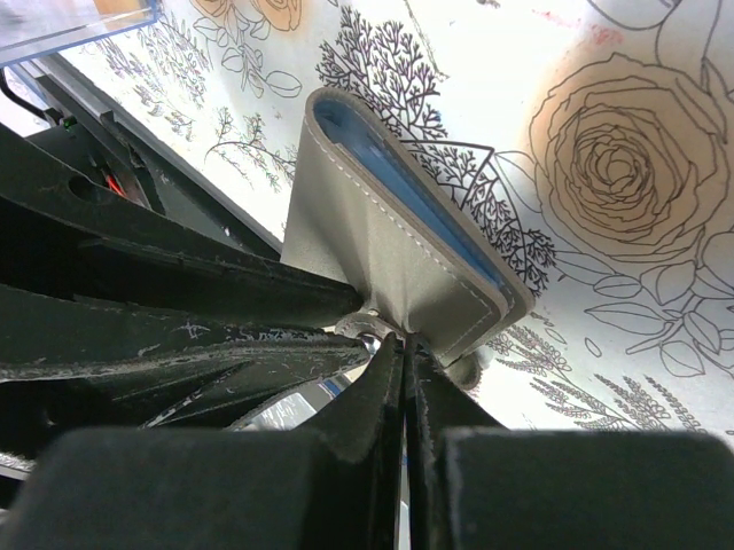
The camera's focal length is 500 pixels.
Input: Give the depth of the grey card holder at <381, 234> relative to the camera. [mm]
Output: approximately 130 mm
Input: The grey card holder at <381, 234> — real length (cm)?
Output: approximately 7.0 cm
